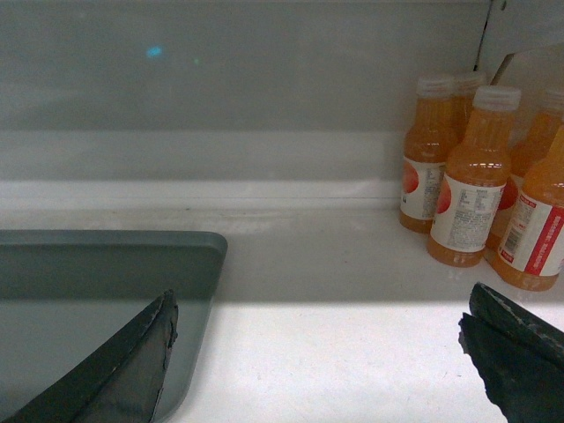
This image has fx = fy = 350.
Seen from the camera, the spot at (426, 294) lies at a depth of 369 mm.
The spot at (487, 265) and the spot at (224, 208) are 357 mm apart.
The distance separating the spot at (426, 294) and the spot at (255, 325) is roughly 182 mm.
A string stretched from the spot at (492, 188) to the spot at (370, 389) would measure 233 mm.
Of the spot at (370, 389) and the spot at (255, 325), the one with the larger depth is the spot at (255, 325).
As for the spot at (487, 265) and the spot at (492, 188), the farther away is the spot at (487, 265).
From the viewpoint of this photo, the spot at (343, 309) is 349 mm away.
